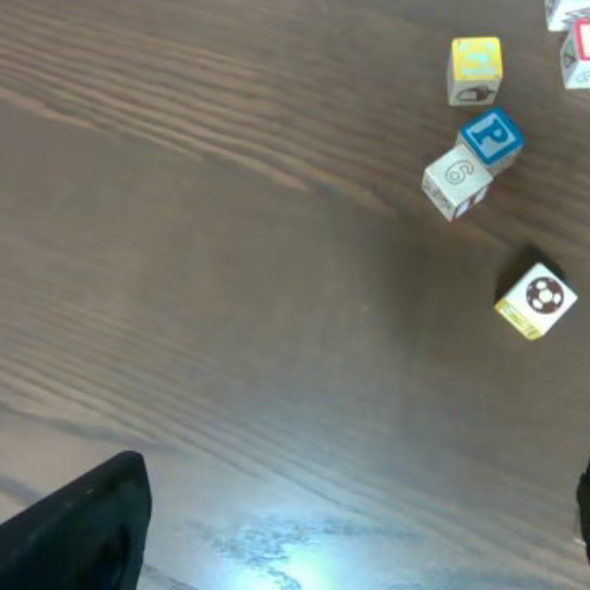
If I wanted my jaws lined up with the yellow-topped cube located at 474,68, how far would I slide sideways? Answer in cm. 7.3 cm right.
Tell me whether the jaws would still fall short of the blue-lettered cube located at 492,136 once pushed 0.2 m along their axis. yep
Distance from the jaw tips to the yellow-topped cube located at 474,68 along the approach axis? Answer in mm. Roughly 292 mm.
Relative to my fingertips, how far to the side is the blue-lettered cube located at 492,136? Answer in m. That's 0.081 m right.
